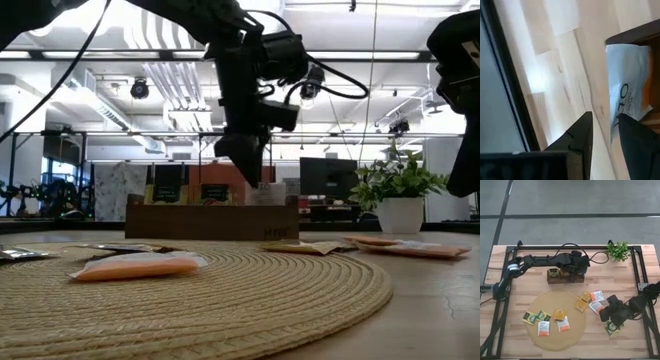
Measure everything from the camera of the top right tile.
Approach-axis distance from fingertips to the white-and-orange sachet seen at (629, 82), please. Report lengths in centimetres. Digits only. 2.0
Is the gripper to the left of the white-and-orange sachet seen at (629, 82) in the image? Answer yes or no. yes
